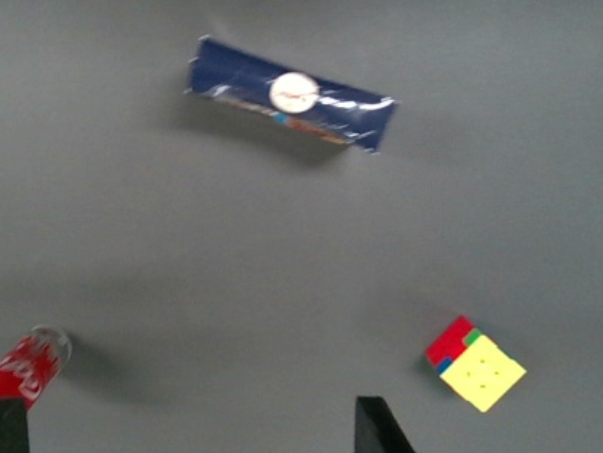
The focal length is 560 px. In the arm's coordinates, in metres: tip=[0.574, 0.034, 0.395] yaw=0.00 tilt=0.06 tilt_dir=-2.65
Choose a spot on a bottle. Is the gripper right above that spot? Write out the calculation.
Bottle: at (32, 363)
Going straight down, the gripper lands at: (234, 205)
Error right in the picture ≈ -0.188 m
Error up in the picture ≈ -0.135 m
Picture right, in the arm's axes = (cos(yaw), sin(yaw)) = (cos(0.00), sin(0.00)) = (1.000, 0.000)
Picture up, in the arm's axes = (-sin(yaw), cos(yaw)) = (0.000, 1.000)
Move = error right · picture right + error up · picture up = -0.188 · (1.000, 0.000) + (-0.135) · (0.000, 1.000) = (-0.188, -0.135) m
Target = tip + move = (0.574, 0.034) + (-0.188, -0.135) = (0.386, -0.101) m
Distance to move = √((-0.188)² + (-0.135)²) = 0.231 m
Lined up (within 0.02 m)? 0.231 ≥ 0.02, so no
